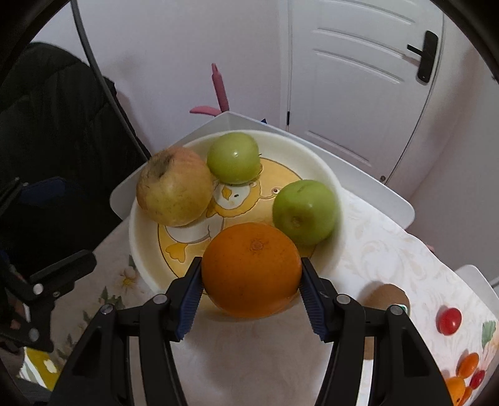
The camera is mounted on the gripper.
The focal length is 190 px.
Q: Spin the picture half a turn in its own plane. Which side of the orange at (x=250, y=265) is the brownish apple at (x=175, y=184) on then, right or left?
A. right
B. left
A: A.
Q: Is pulling the brownish apple at (x=175, y=184) to the right in the photo a way to move it away from the orange at (x=250, y=265)?
A. no
B. yes
A: A.
Q: If this photo were printed on thin paper and viewed from the back against a light, which side would the kiwi at (x=387, y=295) be on, right or left?
A. left
B. right
A: A.
